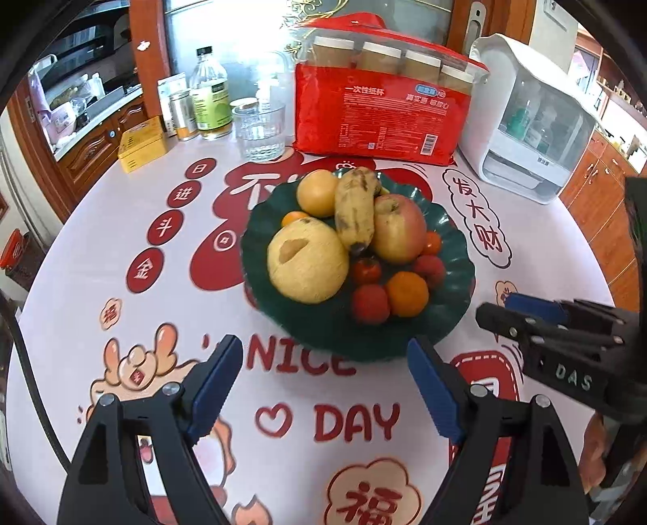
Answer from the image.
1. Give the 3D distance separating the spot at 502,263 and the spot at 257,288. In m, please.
about 0.304 meters
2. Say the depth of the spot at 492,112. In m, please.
about 0.270 meters
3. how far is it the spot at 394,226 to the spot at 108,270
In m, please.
about 0.339 meters
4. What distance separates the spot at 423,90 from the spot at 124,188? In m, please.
about 0.518 meters
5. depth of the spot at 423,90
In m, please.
about 0.261 meters
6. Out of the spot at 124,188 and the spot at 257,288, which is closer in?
the spot at 257,288
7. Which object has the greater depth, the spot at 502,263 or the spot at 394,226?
the spot at 502,263
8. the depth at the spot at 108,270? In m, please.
about 0.231 meters
